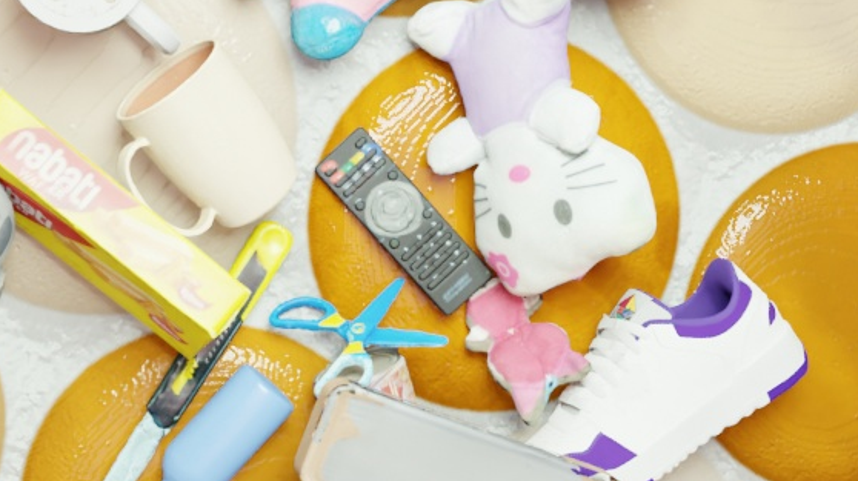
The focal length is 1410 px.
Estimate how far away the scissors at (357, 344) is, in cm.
95.5
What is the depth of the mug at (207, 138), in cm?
91.0
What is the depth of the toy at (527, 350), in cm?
99.8
